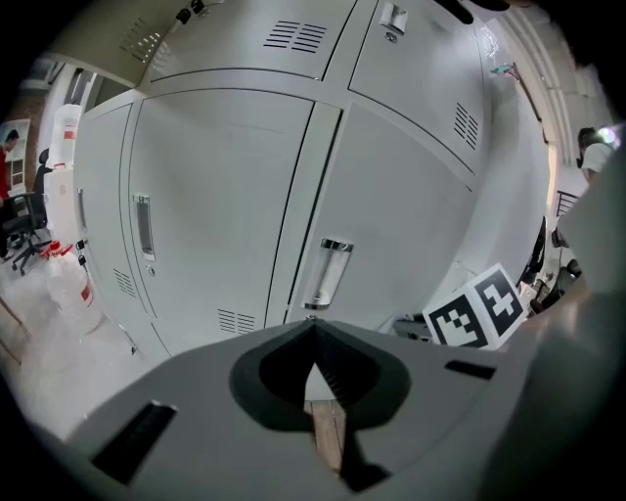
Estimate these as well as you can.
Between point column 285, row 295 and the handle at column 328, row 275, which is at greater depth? Point column 285, row 295.
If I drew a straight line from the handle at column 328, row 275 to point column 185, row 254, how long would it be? 20.3 centimetres.
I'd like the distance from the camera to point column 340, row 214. 15.5 centimetres.
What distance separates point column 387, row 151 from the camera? 13.3 centimetres.
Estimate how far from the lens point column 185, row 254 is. 17.1 centimetres.
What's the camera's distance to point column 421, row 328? 16.5 centimetres.
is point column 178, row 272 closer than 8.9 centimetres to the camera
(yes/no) No.
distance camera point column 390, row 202 15.8 centimetres.
